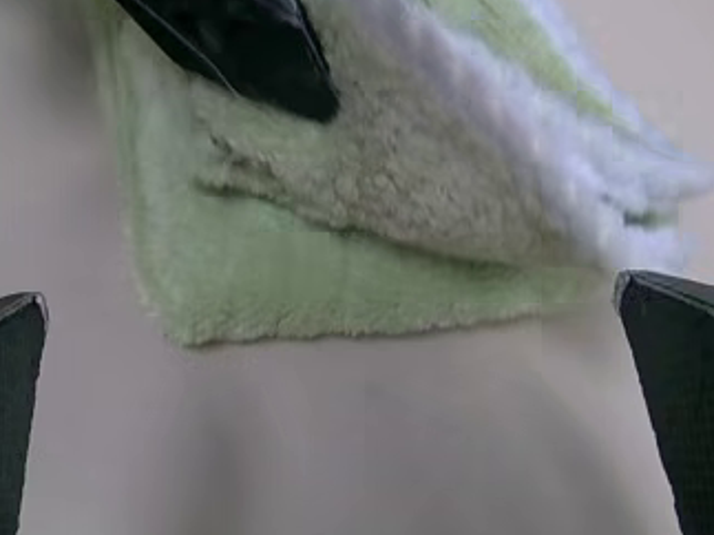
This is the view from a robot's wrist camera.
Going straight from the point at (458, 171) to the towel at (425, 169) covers 0.6 centimeters.
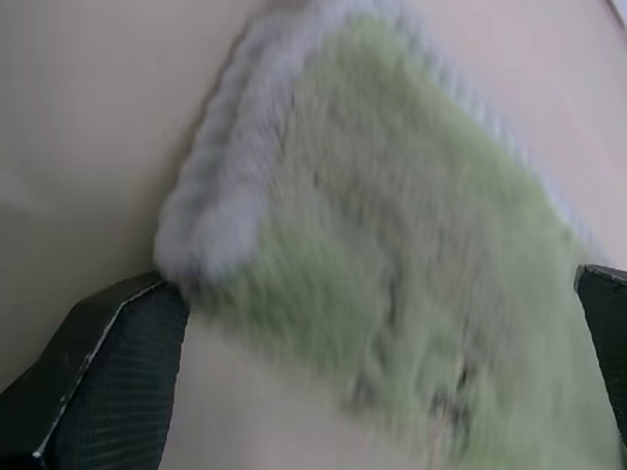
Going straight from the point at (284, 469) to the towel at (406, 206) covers 6.3 centimeters.
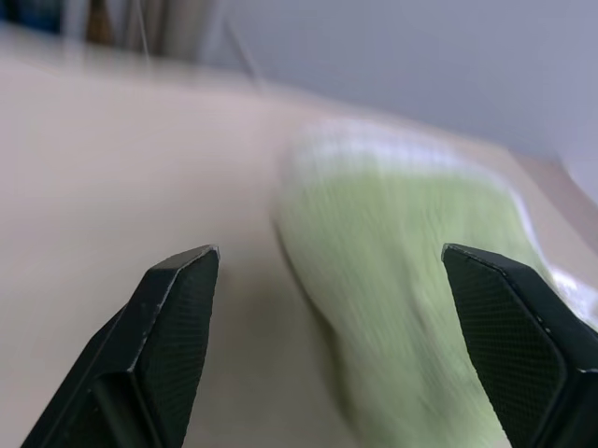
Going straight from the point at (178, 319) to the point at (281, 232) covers 8.7 centimeters.
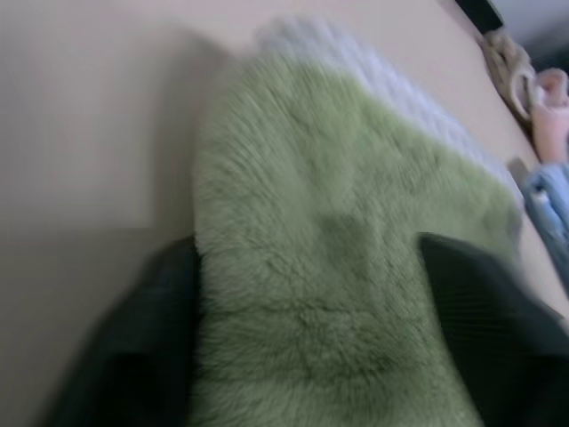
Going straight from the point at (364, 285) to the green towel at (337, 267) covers 1.1 centimeters.
